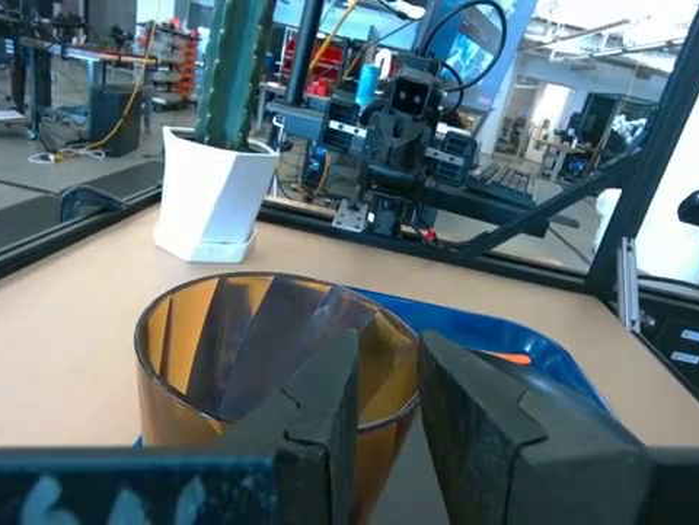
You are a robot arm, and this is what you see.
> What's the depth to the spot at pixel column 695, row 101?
The camera is 66.0 cm from the spot at pixel column 695, row 101.
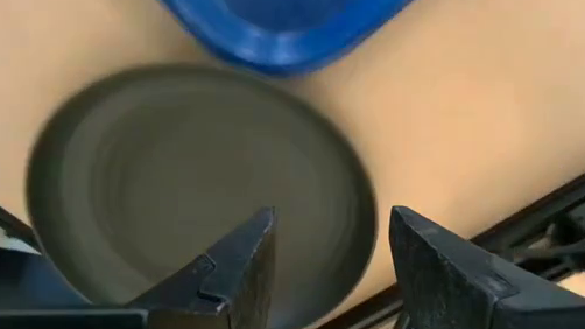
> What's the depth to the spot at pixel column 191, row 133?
The camera is 29.2 cm from the spot at pixel column 191, row 133.
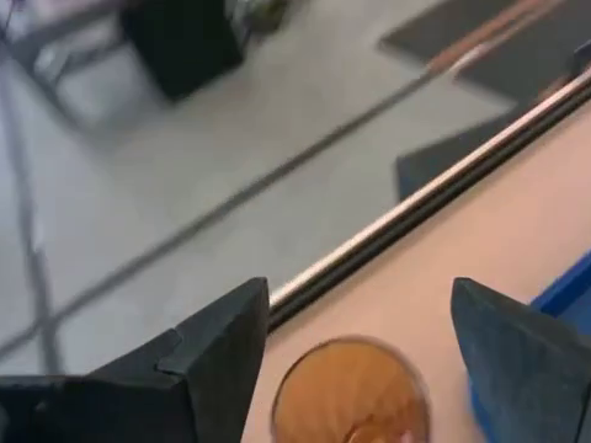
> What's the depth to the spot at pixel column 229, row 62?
The camera is 263.7 cm from the spot at pixel column 229, row 62.
